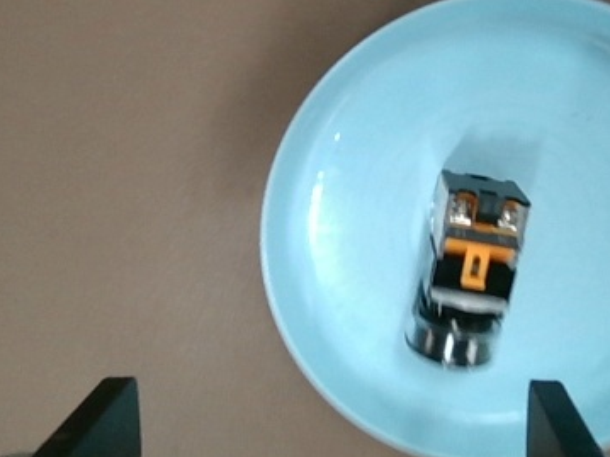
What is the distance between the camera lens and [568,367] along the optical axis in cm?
26.5

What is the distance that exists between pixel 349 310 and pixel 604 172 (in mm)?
113

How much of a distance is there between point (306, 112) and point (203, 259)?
7.7cm

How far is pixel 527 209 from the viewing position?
0.22 metres

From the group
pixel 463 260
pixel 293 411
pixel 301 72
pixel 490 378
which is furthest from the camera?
pixel 293 411

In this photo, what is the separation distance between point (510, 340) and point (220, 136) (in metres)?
0.14

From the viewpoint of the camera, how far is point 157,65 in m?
0.25

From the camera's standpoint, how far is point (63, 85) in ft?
0.85

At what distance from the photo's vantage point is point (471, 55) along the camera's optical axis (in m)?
0.23

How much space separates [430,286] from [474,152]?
0.06 m

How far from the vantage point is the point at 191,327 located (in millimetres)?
283

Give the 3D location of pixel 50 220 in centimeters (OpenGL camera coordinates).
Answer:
(-10.1, 0.4, -27.6)

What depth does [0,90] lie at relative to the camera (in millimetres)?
263

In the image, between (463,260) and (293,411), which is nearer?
(463,260)

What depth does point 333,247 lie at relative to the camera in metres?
0.26

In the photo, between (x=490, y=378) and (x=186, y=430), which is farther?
(x=186, y=430)

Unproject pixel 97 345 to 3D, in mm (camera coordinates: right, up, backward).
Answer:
(-85, -48, -289)

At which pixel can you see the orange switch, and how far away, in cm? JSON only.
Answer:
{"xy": [473, 264], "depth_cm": 22.4}
